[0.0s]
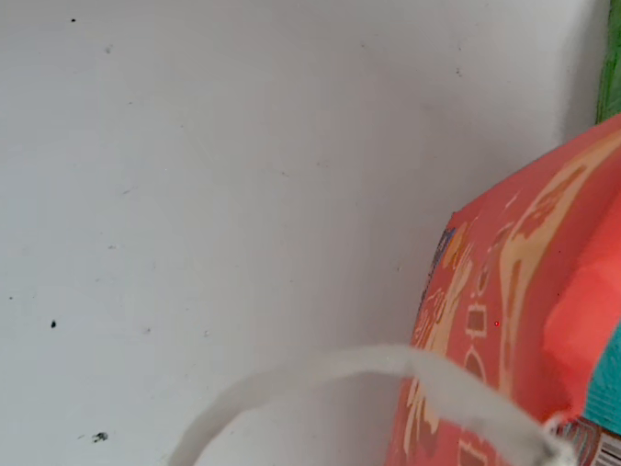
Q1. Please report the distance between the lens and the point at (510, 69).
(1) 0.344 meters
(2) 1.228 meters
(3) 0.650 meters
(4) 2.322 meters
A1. 1

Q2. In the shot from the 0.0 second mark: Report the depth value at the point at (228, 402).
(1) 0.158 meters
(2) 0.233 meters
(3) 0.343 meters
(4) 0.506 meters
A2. 3

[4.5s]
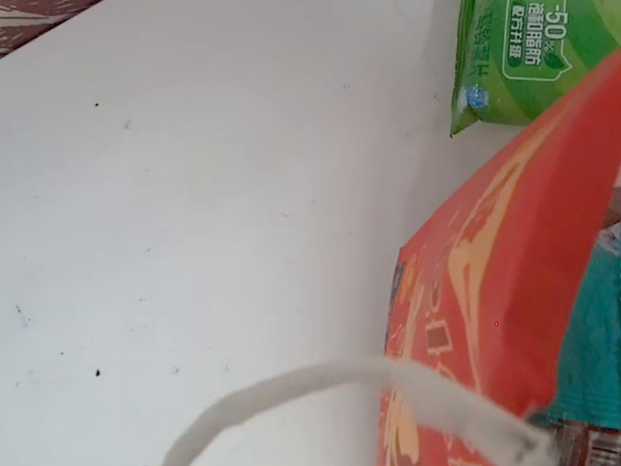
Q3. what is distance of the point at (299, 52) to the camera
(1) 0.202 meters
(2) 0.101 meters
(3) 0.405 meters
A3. 3

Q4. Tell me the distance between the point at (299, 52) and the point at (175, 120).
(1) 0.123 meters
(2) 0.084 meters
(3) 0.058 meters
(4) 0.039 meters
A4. 2

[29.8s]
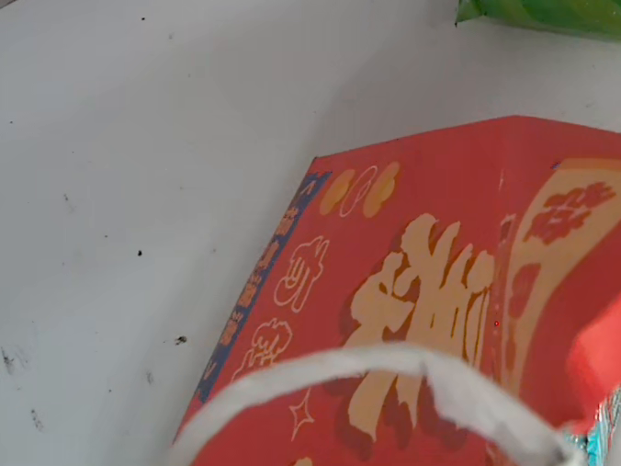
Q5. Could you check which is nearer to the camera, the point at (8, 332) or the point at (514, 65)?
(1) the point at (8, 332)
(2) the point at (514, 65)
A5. 2

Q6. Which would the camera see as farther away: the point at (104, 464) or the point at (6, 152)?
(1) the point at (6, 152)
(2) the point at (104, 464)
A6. 1

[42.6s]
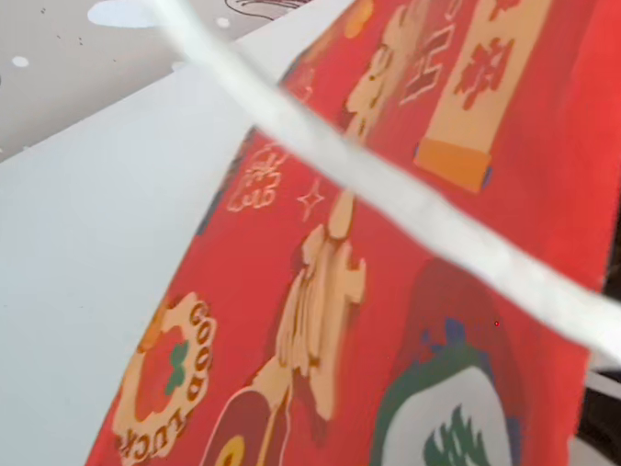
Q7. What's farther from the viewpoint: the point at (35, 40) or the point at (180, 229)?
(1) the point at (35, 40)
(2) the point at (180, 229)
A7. 1

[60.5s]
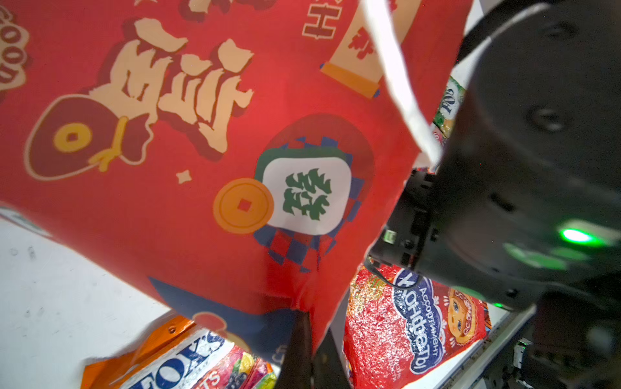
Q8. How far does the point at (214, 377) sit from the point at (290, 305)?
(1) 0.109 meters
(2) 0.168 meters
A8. 2

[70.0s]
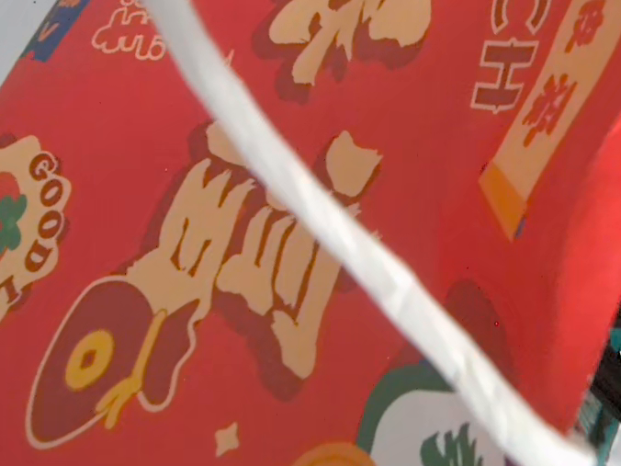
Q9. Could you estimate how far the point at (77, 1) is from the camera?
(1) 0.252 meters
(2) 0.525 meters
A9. 1

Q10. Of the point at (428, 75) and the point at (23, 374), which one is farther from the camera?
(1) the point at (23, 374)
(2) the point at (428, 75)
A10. 1

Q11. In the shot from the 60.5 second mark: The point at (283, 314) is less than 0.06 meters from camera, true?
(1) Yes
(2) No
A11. 2

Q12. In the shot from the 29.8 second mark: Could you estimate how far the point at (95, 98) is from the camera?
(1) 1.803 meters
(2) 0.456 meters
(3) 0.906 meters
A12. 2

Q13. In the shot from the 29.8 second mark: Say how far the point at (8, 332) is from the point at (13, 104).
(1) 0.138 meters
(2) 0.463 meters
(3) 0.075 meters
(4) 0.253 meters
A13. 1

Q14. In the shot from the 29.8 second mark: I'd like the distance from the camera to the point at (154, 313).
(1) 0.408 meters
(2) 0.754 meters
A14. 1

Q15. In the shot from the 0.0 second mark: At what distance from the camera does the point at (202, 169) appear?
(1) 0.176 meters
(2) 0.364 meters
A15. 2

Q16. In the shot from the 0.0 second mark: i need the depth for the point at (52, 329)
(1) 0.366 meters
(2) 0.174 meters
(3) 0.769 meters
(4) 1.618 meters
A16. 1

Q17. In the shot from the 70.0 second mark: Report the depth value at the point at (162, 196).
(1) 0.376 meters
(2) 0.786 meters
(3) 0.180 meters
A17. 3

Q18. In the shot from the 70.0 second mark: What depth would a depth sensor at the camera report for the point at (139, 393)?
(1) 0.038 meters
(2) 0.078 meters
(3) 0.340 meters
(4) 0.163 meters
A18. 4

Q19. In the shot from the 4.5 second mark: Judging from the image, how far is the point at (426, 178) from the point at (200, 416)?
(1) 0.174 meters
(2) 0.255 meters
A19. 1

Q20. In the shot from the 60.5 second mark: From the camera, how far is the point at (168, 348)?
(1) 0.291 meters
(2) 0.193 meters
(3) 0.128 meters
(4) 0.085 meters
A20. 2

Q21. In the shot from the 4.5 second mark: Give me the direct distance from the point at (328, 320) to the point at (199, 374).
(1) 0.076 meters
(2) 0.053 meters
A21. 1

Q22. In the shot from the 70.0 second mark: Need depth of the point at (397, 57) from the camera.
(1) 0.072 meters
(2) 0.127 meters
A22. 2

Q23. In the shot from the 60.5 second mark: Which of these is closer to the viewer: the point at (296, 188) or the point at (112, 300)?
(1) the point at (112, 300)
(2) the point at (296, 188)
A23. 2

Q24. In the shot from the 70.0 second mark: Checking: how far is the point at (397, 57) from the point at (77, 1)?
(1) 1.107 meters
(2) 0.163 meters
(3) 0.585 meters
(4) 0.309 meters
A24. 2

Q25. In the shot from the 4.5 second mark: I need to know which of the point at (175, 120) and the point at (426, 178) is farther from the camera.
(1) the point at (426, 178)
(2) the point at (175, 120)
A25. 2

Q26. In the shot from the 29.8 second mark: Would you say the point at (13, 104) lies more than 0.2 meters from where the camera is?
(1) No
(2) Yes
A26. 2

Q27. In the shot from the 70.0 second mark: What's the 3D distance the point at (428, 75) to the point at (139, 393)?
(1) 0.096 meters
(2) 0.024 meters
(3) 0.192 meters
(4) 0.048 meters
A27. 1

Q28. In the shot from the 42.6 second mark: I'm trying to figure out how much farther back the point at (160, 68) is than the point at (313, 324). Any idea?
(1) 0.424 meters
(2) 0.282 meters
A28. 1

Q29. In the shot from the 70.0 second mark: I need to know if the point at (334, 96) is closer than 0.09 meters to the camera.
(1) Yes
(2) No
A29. 2

